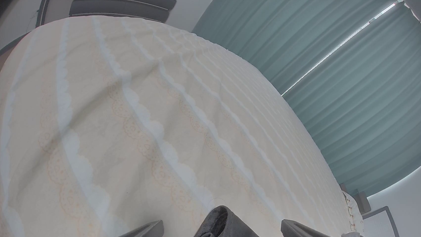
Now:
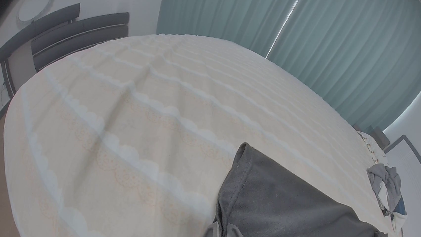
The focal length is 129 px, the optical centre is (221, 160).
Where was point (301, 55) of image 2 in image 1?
[315, 104]
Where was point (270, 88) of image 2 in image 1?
[277, 130]
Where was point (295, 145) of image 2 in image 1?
[281, 205]
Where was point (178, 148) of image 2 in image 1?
[142, 183]
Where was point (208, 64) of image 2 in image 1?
[224, 83]
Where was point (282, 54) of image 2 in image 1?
[298, 97]
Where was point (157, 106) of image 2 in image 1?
[142, 115]
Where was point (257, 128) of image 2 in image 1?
[247, 178]
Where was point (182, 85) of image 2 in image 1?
[185, 97]
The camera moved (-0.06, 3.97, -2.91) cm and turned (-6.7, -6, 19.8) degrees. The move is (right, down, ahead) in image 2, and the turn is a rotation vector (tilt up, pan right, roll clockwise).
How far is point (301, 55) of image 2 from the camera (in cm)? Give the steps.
Match in image 1: (315, 104)
Lens distortion: too large to triangulate
Depth by eye ≈ 89.1 cm
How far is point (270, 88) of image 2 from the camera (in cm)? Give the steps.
Match in image 1: (277, 130)
Lens distortion: too large to triangulate
Depth by eye ≈ 35.4 cm
